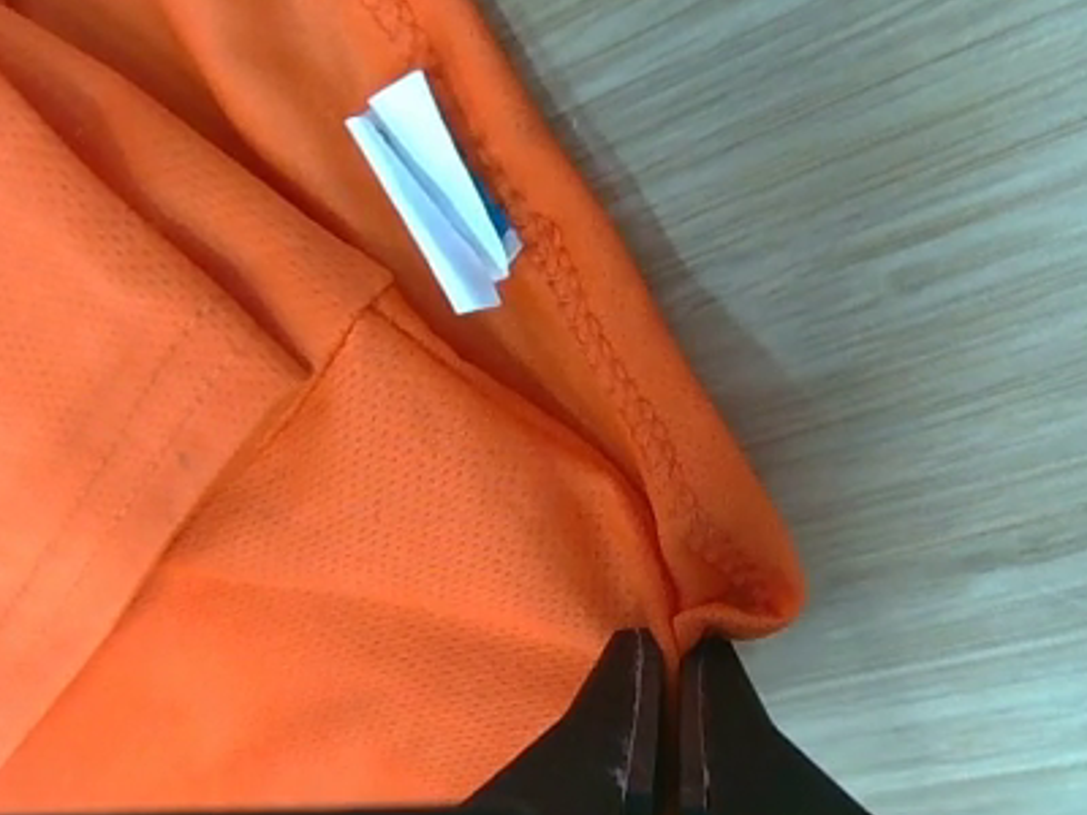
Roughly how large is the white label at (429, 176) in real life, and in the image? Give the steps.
True span ≈ 2.8 cm
Opposite edges: (381, 92), (499, 300)
Span in pixels = √((499 - 381)² + (300 - 92)²) = 239 px
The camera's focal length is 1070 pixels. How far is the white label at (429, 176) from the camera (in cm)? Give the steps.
Distance from the camera = focal length · true span / span in pixels = 1070 · 2.8 / 239 = 12.5 cm
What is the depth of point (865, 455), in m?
0.141
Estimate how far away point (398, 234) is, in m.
0.139
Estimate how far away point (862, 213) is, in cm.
12.6
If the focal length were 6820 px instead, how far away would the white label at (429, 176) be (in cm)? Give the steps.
Distance from the camera = focal length · true span / span in pixels = 6820 · 2.8 / 239 = 79.9 cm
